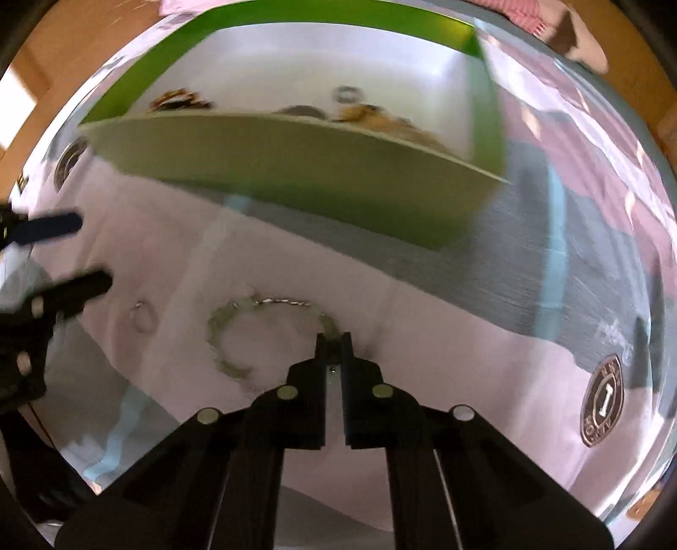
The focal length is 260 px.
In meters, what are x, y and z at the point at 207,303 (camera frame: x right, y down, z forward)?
(-0.072, 0.016, 0.134)

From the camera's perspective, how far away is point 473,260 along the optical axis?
0.138m

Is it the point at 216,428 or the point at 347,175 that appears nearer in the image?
the point at 216,428

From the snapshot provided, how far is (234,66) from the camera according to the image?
0.648 feet

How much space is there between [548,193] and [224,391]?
0.250 metres

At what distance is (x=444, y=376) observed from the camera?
122mm

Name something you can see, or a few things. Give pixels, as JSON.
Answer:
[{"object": "silver chain bracelet", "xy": [284, 301]}, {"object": "small clear ring", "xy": [142, 315]}]

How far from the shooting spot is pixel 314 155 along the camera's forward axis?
0.313 ft

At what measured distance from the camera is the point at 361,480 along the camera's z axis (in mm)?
107

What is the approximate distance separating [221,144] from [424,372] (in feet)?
0.490

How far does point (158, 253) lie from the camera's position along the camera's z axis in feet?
0.469

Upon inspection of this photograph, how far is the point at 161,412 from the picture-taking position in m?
0.115

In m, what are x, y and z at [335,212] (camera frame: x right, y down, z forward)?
(0.000, -0.034, 0.137)

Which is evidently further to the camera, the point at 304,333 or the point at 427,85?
the point at 427,85

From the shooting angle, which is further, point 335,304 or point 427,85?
point 427,85

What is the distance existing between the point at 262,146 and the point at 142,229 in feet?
0.396

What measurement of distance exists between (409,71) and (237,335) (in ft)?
0.874

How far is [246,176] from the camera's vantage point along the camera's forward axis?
4.95 inches
